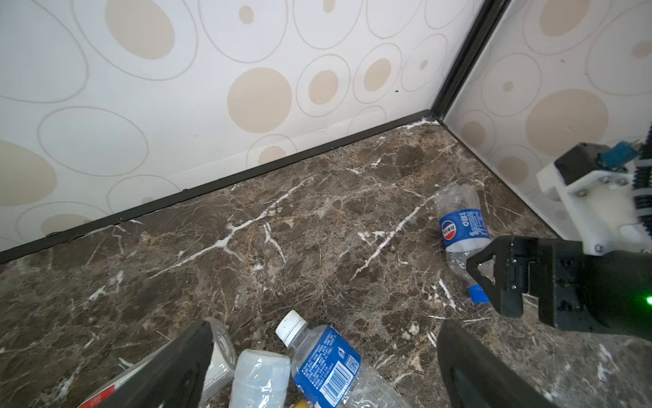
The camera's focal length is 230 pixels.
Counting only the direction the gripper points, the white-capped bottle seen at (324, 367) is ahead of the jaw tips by 0.067 m.
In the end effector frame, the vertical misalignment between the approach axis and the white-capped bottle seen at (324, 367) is 0.143 m down.
